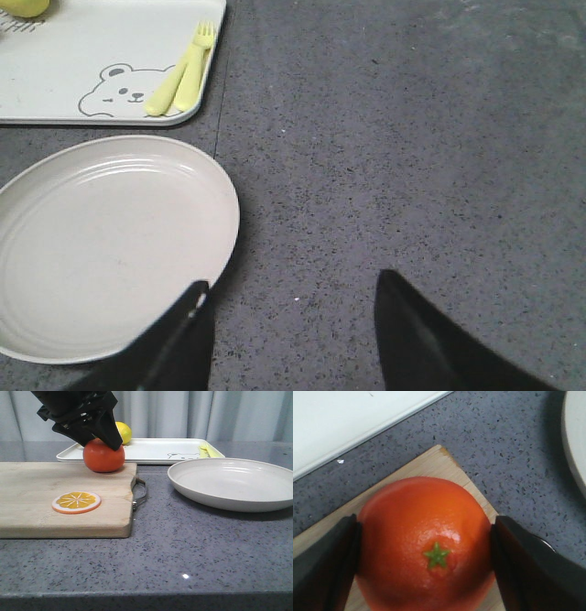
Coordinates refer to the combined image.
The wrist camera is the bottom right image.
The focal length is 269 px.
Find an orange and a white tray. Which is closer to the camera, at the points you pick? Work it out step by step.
Orange: at (425, 545), depth ≈ 10.2 cm
White tray: at (321, 402), depth ≈ 19.7 cm
Comparison: 10.2 < 19.7
Answer: orange
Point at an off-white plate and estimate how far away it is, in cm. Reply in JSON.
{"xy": [585, 435], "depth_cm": 21.4}
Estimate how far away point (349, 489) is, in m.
0.181
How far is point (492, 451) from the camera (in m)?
0.206
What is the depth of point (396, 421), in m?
0.189
